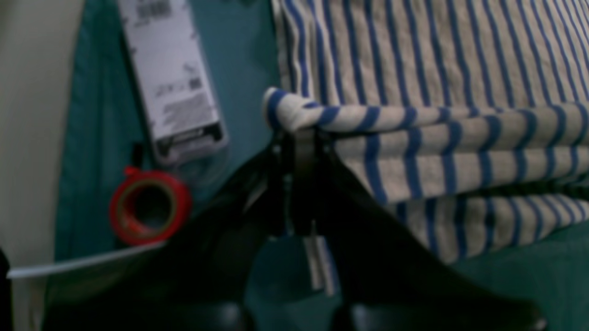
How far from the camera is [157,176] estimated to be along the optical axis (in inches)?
6.62

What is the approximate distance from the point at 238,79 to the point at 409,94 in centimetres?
13.7

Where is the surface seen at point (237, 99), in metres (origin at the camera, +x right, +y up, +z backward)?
(-0.048, 0.053, -0.195)

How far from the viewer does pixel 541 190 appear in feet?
0.623

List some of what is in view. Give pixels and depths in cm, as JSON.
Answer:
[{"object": "white barcode tag", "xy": [173, 83], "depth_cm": 17.5}, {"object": "T-shirt", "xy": [437, 92], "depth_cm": 20.1}]

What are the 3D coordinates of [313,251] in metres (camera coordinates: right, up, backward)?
(0.010, -0.059, -0.177)

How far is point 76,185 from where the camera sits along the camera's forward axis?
180mm

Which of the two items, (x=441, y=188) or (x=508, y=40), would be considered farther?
(x=508, y=40)

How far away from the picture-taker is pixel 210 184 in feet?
0.608

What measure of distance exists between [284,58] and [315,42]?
28mm

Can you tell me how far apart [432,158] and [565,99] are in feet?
0.498

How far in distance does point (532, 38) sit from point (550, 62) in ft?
0.084

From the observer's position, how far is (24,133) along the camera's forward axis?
0.185m

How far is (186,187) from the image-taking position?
18.1 centimetres

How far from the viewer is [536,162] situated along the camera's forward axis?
0.169 metres

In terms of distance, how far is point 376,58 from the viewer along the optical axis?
202mm

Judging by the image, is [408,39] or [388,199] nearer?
[388,199]
